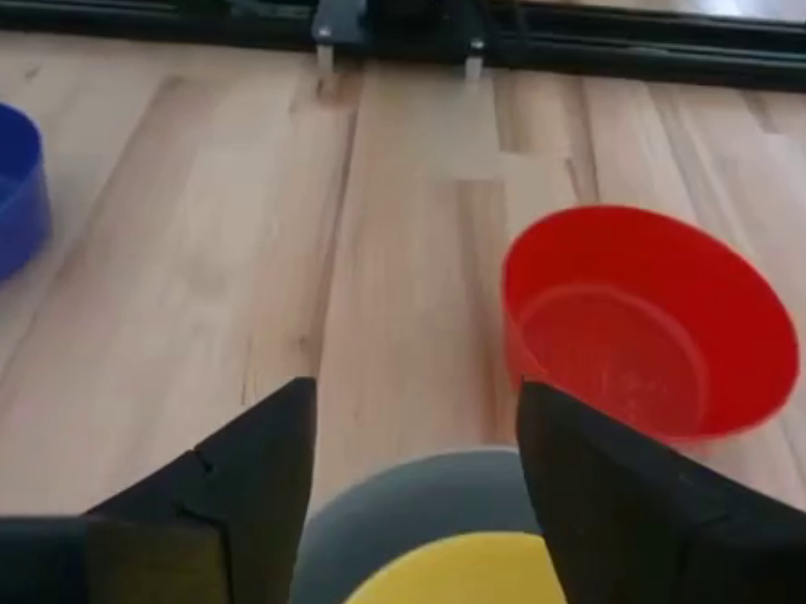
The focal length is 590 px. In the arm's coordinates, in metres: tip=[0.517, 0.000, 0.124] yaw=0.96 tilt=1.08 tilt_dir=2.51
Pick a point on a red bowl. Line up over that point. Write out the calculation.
Red bowl: at (646, 322)
Spot straight below the gripper: (398, 542)
Gap right in the image ≈ 0.128 m
Gap up in the image ≈ 0.122 m
Image right, in the arm's axes = (cos(yaw), sin(yaw)) = (cos(0.96), sin(0.96)) = (0.574, 0.819)
Image up, in the arm's axes = (-sin(yaw), cos(yaw)) = (-0.819, 0.574)
Move = gap right · image right + gap up · image up = 0.128 · (0.574, 0.819) + 0.122 · (-0.819, 0.574) = (-0.026, 0.175) m
New position = tip + move = (0.517, 0.000) + (-0.026, 0.175) = (0.491, 0.175) m
Distance to move = √((-0.026)² + 0.175²) = 0.177 m
Lined up before the move (within 0.02 m)? 0.177 ≥ 0.02, so no
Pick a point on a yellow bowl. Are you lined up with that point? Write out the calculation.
Yellow bowl: at (477, 577)
Spot straight below the gripper: (398, 542)
Gap right in the image ≈ 0.022 m
Gap up in the image ≈ -0.008 m
Image right, in the arm's axes = (cos(yaw), sin(yaw)) = (cos(0.96), sin(0.96)) = (0.574, 0.819)
Image up, in the arm's axes = (-sin(yaw), cos(yaw)) = (-0.819, 0.574)
Move = gap right · image right + gap up · image up = 0.022 · (0.574, 0.819) + (-0.008) · (-0.819, 0.574) = (0.019, 0.013) m
New position = tip + move = (0.517, 0.000) + (0.019, 0.013) = (0.536, 0.013) m
Distance to move = √(0.019² + 0.013²) = 0.023 m
Lined up (within 0.02 m)? 0.023 ≥ 0.02, so no
